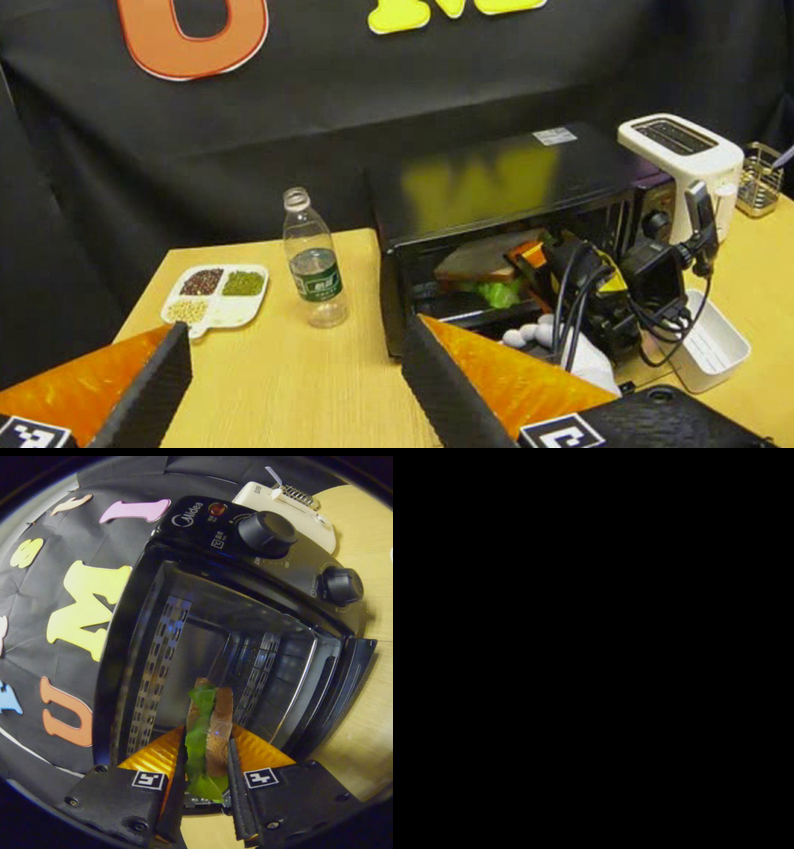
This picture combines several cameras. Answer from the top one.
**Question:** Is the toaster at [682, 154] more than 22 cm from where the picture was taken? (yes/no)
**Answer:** yes

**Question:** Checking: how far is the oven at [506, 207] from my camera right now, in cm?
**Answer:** I'd estimate 44.7 cm.

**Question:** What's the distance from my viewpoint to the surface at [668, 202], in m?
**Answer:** 0.445 m or so.

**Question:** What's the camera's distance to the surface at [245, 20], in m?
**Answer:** Roughly 0.667 m from the viewpoint.

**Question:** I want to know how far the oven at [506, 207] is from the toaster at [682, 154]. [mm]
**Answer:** 295 mm

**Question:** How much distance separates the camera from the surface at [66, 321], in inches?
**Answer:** Close to 29.0 in.

